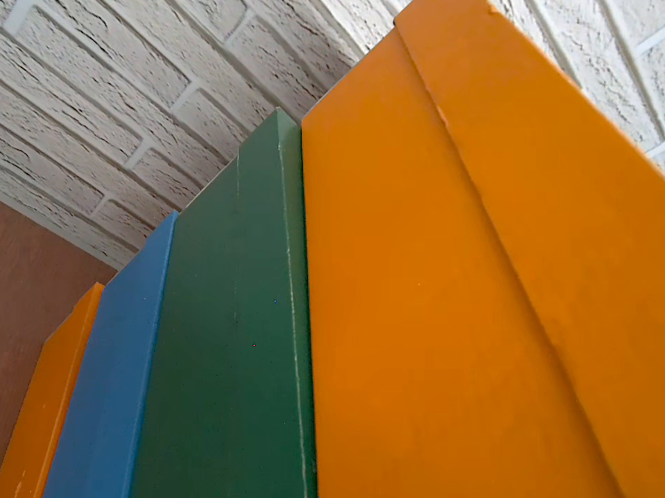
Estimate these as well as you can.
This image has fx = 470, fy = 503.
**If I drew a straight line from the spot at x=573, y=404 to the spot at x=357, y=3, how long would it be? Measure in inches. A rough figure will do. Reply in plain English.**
As the crow flies, the spot at x=573, y=404 to the spot at x=357, y=3 is 18in.

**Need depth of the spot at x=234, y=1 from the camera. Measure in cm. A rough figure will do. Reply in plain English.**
Seen from the camera, the spot at x=234, y=1 lies at a depth of 46cm.

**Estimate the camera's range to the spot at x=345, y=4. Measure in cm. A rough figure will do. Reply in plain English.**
Measured from the camera, the spot at x=345, y=4 is 48cm away.

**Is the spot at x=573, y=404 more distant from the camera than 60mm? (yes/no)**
Yes

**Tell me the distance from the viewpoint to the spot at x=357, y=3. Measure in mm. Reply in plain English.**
Seen from the camera, the spot at x=357, y=3 lies at a depth of 485mm.

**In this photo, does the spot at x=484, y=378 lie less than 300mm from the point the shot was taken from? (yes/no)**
Yes

